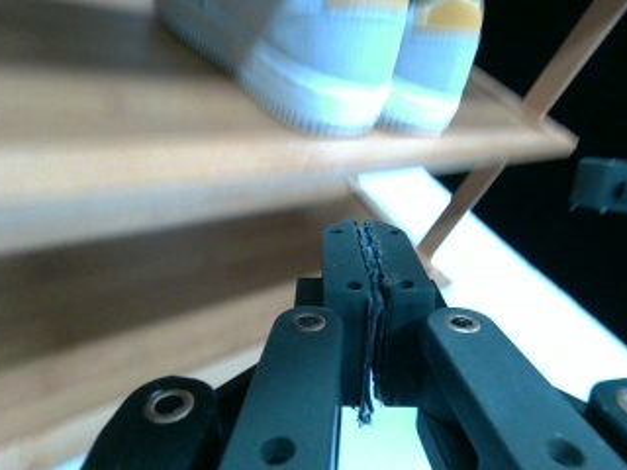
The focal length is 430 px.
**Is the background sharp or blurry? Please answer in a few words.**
Blurry and out of focus.

**Let me know how far beyond the spot at pixel (289, 63) the spot at pixel (408, 165) sits along the viewing direction. A rough figure will do. Reply in plain English.**
Looks like 3 cm.

**For this image, determine the depth of the spot at pixel (142, 51). A rough figure will do. Reply in plain English.**
Somewhere near 19 cm.

**At what distance from the camera does the spot at pixel (151, 140) appear? A rough figure will do. Reply in plain English.**
Roughly 15 cm from the viewpoint.

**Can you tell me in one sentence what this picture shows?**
A dark robotic gripper with its jaws closed is in front of a wooden rack that has a pair of light-coloured shoes on its upper shelf.

**Find the distance between the shoes at (341, 59) and the camera. A rough figure will do. Reply in plain English.**
17 cm or so.

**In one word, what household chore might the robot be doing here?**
Tidying

